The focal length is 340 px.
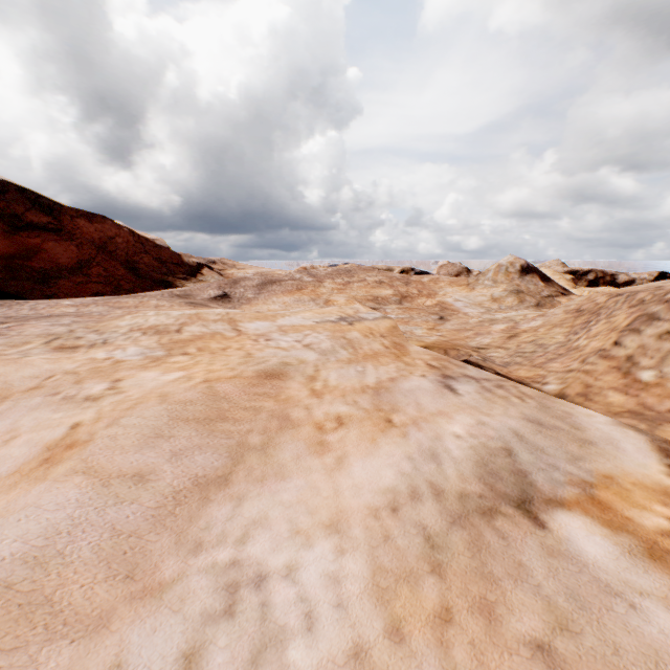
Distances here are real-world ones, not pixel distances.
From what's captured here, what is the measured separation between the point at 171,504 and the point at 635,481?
3.65 meters

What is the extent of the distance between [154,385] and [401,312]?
13066 millimetres

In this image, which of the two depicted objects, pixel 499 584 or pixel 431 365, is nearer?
pixel 499 584

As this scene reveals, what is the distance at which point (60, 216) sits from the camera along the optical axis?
22.8 m

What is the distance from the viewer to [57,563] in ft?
6.23

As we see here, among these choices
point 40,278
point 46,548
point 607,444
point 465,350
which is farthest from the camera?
point 40,278

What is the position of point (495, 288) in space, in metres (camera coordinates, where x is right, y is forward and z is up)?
(9.99, 20.83, 2.90)

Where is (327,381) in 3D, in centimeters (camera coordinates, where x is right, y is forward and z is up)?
(-10, 434, -60)

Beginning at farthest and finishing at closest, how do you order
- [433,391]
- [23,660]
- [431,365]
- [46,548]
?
1. [431,365]
2. [433,391]
3. [46,548]
4. [23,660]

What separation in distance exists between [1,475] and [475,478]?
361 centimetres

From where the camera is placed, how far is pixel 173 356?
16.9ft

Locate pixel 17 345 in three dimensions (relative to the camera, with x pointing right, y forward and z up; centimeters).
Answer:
(-499, 526, -17)

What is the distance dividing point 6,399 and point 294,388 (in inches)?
124

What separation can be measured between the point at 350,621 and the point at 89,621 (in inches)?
51.1

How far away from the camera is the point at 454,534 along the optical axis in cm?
212

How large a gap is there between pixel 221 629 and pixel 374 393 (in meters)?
2.73

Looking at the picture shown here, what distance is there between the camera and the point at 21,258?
68.3 ft

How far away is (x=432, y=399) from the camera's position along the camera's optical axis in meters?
3.93

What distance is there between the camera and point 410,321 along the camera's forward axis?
1420 cm

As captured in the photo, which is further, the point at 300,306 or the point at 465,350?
the point at 300,306

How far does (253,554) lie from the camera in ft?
6.60

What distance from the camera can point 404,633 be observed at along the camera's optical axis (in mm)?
1602

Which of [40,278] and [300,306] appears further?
[40,278]
